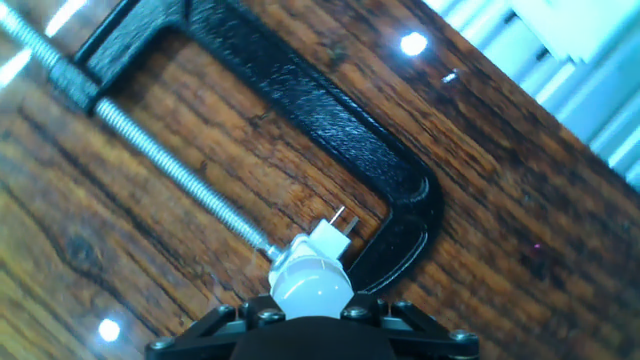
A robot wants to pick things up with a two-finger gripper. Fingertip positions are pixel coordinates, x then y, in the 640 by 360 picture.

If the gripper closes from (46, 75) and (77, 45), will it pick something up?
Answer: No

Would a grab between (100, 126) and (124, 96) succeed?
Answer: Yes

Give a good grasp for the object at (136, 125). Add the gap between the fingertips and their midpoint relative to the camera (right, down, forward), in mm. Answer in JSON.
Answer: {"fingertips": [[91, 132], [127, 87]], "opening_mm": 45, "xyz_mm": [-167, -52, 354]}

